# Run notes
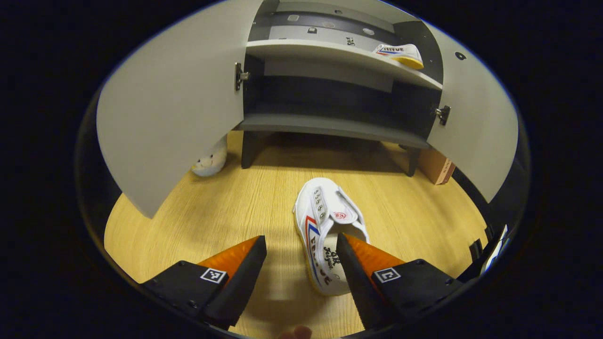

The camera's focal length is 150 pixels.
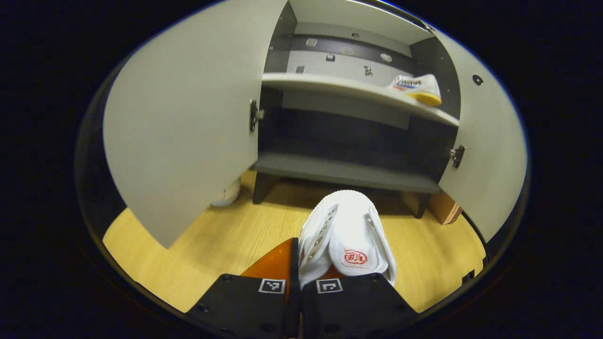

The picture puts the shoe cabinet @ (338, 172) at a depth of 29.6 cm.
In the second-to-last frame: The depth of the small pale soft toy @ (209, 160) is 27.6 cm.
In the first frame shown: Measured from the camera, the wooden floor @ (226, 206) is 25.8 cm away.
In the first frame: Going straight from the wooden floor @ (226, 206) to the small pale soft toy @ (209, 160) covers 11.6 cm.
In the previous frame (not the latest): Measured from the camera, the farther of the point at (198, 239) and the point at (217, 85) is the point at (198, 239).
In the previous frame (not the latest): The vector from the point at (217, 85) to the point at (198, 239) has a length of 28.0 cm.
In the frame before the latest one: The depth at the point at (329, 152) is 43.3 cm.
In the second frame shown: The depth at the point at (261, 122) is 29.7 cm.
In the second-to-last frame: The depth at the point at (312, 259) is 15.6 cm.
